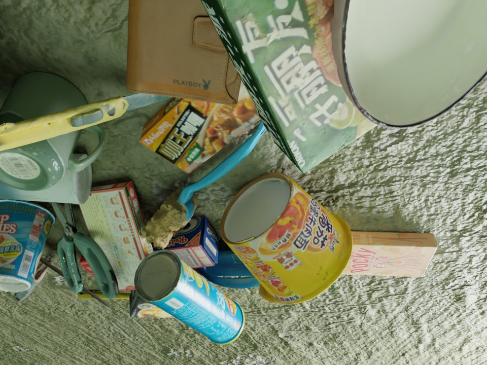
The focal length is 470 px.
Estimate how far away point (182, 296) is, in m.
0.628
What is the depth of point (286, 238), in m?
0.517
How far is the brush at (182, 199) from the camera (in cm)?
56.6
